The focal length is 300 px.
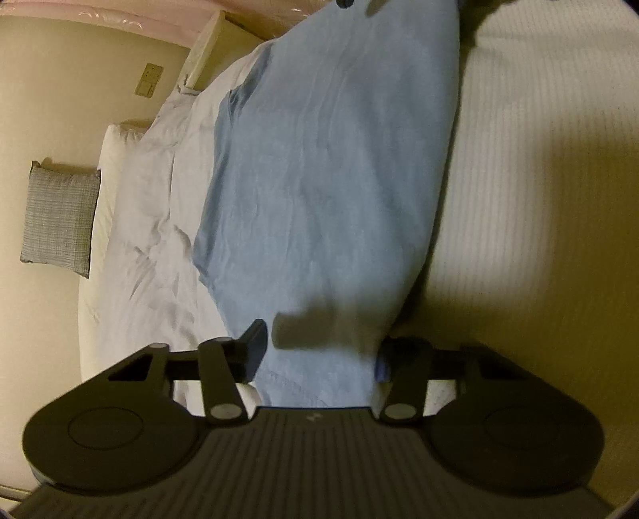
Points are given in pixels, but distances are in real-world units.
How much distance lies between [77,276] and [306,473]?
139.3 centimetres

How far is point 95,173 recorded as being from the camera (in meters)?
0.898

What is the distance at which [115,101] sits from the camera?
2.943 ft

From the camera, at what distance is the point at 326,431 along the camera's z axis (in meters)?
0.053

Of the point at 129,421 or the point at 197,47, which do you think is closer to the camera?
the point at 129,421

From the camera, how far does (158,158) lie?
0.563 metres

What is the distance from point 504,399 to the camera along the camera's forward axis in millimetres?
54

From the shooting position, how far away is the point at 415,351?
3.54 inches

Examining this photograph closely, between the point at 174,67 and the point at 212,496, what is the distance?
1.449 metres

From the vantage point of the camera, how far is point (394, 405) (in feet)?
0.202

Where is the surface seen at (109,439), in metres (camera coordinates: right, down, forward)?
(-0.042, 0.037, 0.041)

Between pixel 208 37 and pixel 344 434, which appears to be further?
pixel 208 37

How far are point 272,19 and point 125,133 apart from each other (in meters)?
0.705

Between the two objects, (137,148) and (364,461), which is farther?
(137,148)

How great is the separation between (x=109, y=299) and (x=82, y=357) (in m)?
0.564

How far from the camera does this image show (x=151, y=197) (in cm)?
57.3

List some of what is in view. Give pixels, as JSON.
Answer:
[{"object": "grey cushion", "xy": [60, 220]}, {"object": "light blue garment", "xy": [319, 179]}, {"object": "crumpled white duvet", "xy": [159, 239]}, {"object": "ribbed white cover", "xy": [538, 199]}]

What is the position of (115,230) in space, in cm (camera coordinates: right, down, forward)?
(-65.3, -9.2, 80.6)
